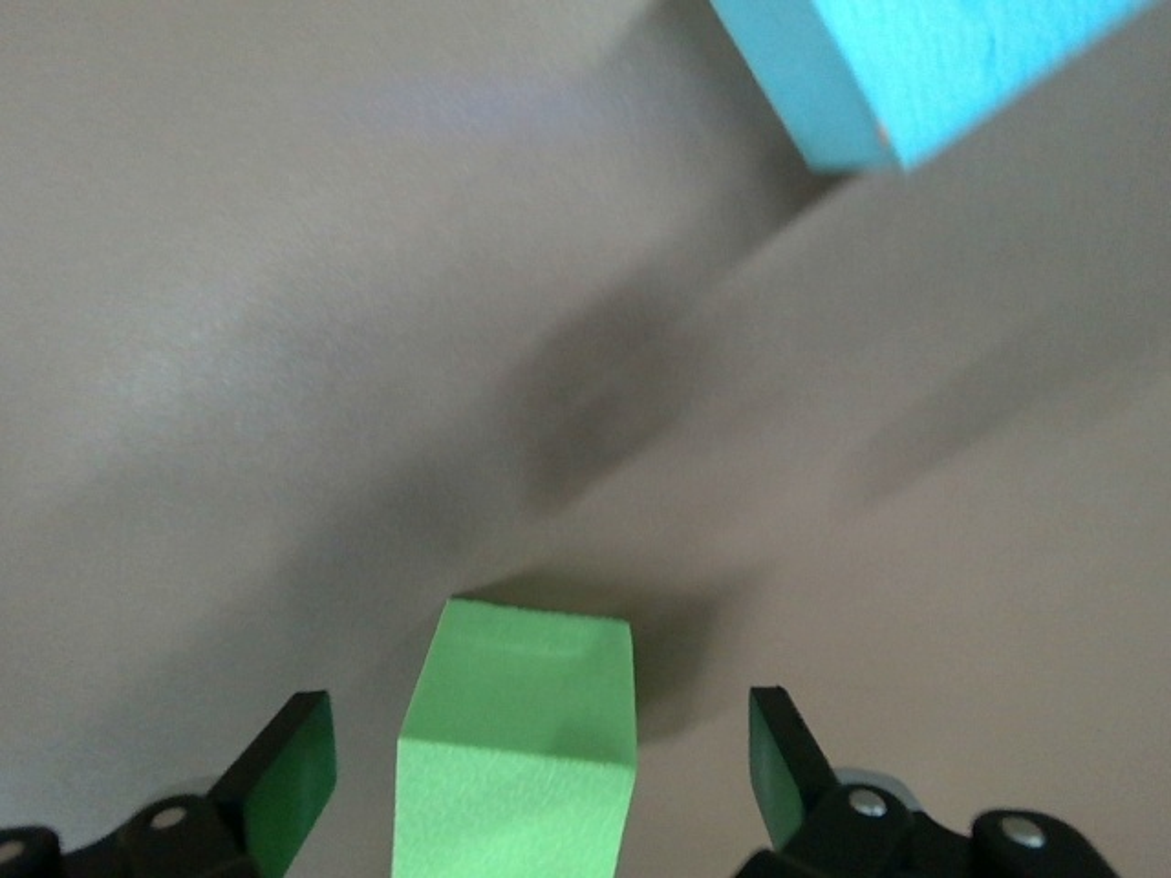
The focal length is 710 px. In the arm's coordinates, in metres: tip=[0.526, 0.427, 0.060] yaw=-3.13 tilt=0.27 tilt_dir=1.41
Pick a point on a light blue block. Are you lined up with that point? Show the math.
Light blue block: at (915, 63)
Going straight down, the gripper lands at: (561, 561)
Offset right in the picture ~ 0.065 m
Offset up in the picture ~ 0.131 m
Picture right, in the arm's axes = (cos(yaw), sin(yaw)) = (cos(-3.13), sin(-3.13)) = (-1.000, -0.012)
Picture up, in the arm's axes = (-sin(yaw), cos(yaw)) = (0.012, -1.000)
Move = offset right * picture right + offset up * picture up = 0.065 * (-1.000, -0.012) + 0.131 * (0.012, -1.000) = (-0.063, -0.132) m
New position = tip + move = (0.526, 0.427) + (-0.063, -0.132) = (0.463, 0.295) m
Distance to move = sqrt((-0.063)**2 + (-0.132)**2) = 0.146 m
Lined up (within 0.02 m)? 0.146 >= 0.02, so no
